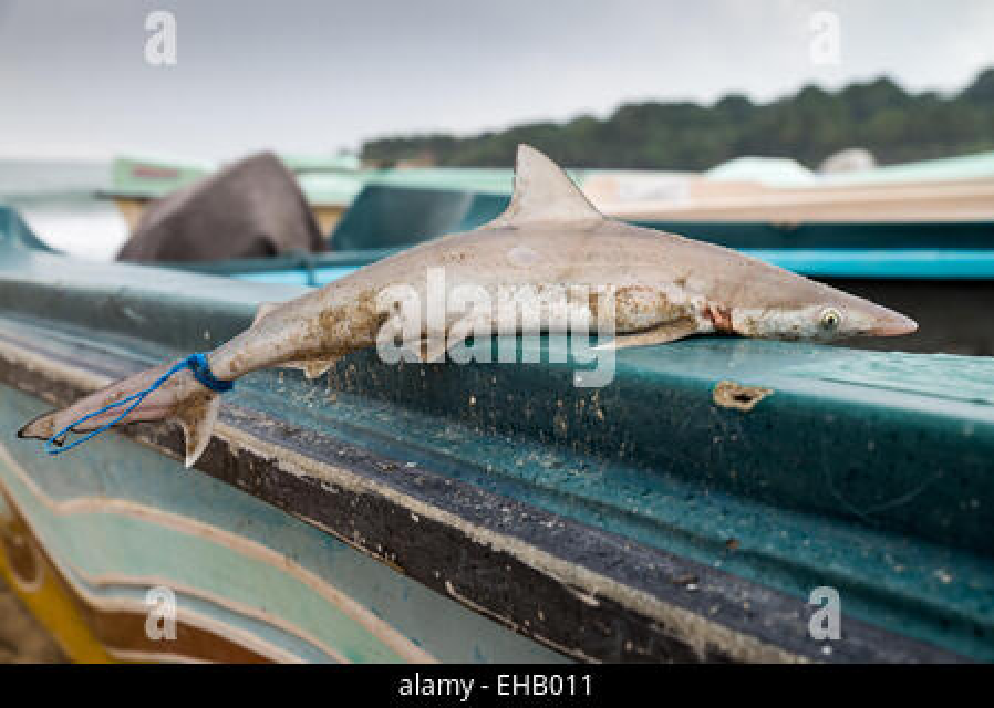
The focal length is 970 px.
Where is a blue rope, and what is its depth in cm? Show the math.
Pixel: (136, 401)
Endpoints: (45, 445), (209, 368)
Size in pixels = √((209 − 45)² + (445 − 368)²) = 181 px
Real size ≈ 11.5 cm
Distance = focal length × real size / size in pixels = 970 × 11.5 / 181 = 61.6 cm
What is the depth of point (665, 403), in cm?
49.6
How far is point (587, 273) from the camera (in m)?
0.634
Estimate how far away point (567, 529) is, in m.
0.473
